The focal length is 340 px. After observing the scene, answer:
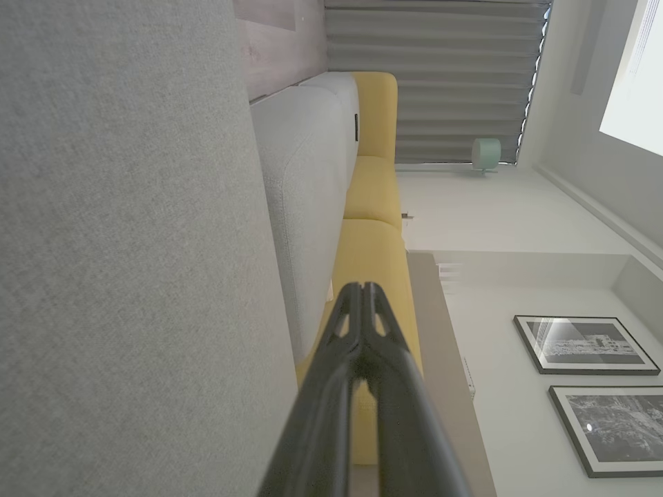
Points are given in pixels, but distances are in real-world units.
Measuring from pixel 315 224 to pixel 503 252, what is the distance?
1.686m

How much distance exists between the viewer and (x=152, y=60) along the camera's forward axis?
0.653 feet

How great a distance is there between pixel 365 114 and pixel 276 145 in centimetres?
226.7

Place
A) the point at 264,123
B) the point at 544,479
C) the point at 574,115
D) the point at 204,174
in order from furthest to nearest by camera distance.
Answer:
the point at 574,115, the point at 544,479, the point at 264,123, the point at 204,174

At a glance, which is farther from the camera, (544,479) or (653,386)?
(653,386)

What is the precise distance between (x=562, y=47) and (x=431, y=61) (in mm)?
1252

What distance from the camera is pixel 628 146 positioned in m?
2.331

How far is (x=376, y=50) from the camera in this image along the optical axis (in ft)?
10.889

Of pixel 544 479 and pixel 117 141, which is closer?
pixel 117 141

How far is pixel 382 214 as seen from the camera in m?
1.845

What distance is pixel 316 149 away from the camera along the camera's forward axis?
88.4 cm

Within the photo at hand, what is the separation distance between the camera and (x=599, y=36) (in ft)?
8.871

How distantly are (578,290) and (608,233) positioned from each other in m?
0.508

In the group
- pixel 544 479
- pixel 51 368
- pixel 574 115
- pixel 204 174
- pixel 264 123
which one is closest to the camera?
pixel 51 368

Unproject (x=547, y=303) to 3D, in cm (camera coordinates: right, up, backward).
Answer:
(137.0, -34.8, -201.1)

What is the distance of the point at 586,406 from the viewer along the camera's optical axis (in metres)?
1.363

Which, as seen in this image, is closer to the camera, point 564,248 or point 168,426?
point 168,426

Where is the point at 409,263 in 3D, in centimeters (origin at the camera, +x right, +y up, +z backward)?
(47.3, -8.9, -200.5)

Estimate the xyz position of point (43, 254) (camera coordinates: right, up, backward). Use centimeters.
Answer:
(-11.1, -0.2, -13.6)

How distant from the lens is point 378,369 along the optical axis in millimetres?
71

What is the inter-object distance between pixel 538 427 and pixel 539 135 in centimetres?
322.9

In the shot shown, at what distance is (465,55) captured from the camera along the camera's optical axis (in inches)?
127.28

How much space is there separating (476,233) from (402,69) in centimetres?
202.8
